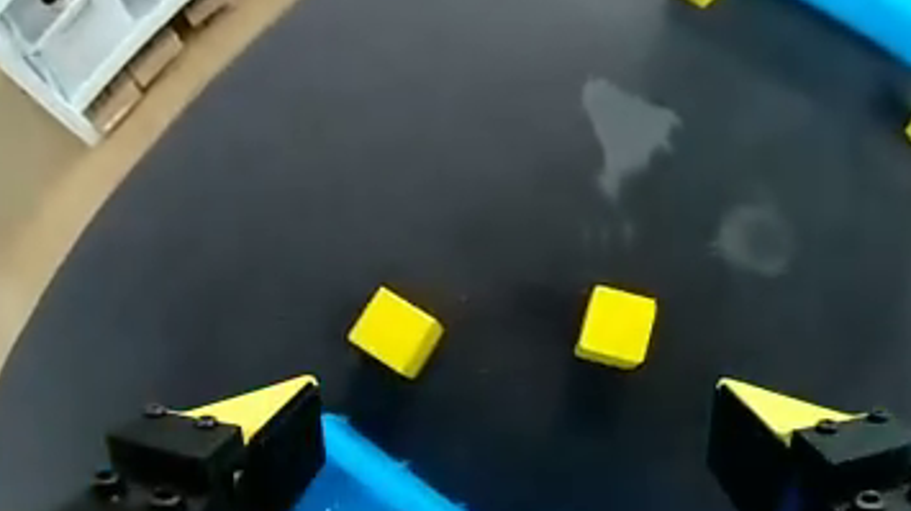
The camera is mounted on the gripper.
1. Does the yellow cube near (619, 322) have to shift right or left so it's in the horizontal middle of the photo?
Left.
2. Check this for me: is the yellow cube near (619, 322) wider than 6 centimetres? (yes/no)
No.
